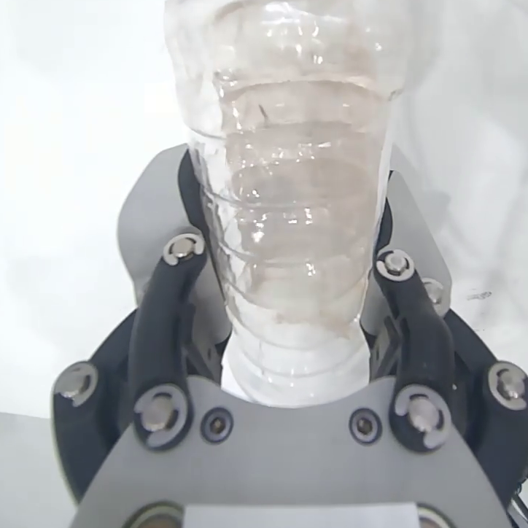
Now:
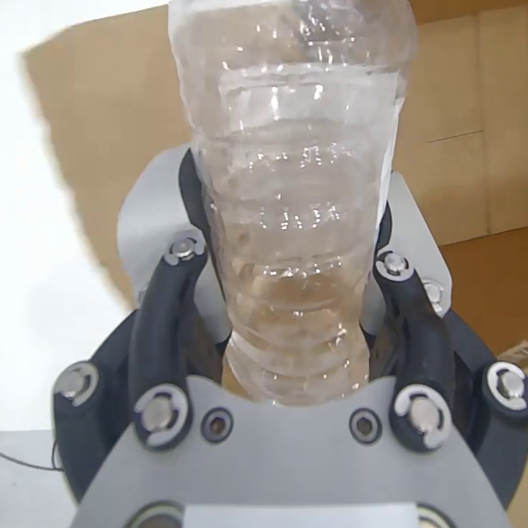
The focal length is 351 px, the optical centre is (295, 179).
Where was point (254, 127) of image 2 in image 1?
moved
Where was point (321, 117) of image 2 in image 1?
moved
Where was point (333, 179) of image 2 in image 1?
moved
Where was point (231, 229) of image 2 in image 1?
moved
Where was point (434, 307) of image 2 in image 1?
on the gripper
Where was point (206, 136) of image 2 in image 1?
moved
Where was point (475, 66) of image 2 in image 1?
out of view
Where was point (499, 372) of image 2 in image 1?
on the gripper
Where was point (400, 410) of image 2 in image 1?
on the gripper
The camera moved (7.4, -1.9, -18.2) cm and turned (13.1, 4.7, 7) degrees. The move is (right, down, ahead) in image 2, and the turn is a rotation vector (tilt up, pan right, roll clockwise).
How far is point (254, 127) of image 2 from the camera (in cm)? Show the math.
Match in image 1: it moved, so can't triangulate
Depth ≈ 7.7 cm
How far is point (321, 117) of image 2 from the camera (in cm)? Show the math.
Match in image 1: it moved, so can't triangulate
Depth ≈ 7.8 cm
